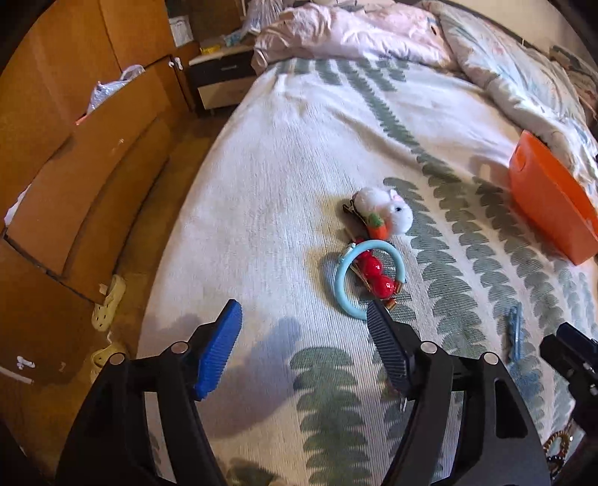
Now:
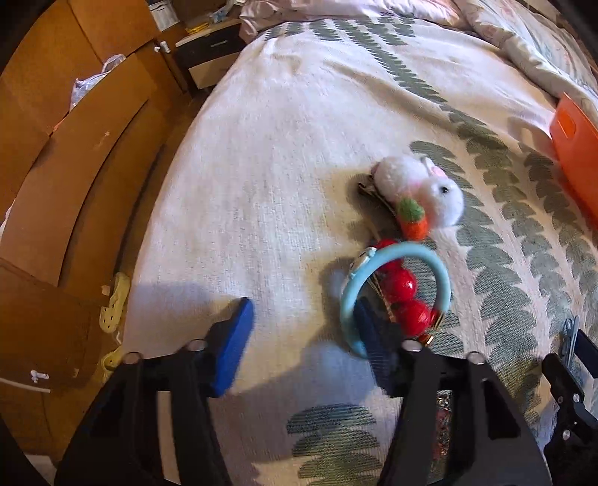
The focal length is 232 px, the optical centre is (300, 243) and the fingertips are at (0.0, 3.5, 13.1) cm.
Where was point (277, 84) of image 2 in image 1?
[288, 124]
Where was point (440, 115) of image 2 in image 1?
[410, 157]
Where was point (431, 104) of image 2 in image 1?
[404, 148]
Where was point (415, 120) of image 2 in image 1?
[390, 160]
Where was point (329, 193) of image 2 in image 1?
[324, 210]
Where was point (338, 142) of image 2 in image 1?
[332, 176]
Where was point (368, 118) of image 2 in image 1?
[356, 158]
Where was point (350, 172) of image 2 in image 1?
[339, 197]
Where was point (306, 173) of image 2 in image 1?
[309, 196]
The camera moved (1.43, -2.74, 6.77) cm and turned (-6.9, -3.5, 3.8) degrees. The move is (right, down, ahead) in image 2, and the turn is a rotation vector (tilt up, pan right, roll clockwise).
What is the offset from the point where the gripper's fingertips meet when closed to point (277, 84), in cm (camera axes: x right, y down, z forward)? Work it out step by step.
Match in image 1: (288, 124)
Lens distortion: too large to triangulate
Estimated depth ≈ 22.6 cm
Right of the camera ≈ -2.8 cm
Down from the camera ≈ -18.9 cm
From the fingertips = (right, down, depth) − fingertips = (-2.8, -18.9, 22.6) − (0.0, 3.5, 13.1) = (-2.8, -22.4, 9.5) cm
Between the fingers? no
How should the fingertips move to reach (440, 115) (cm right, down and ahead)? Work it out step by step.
Match in image 1: (410, 157)
Lens distortion: too large to triangulate
Estimated depth ≈ 16.1 cm
Right of the camera ≈ 13.0 cm
Down from the camera ≈ -11.9 cm
From the fingertips = (right, down, depth) − fingertips = (13.0, -11.9, 16.1) − (0.0, 3.5, 13.1) = (13.0, -15.4, 3.0) cm
Between the fingers? no
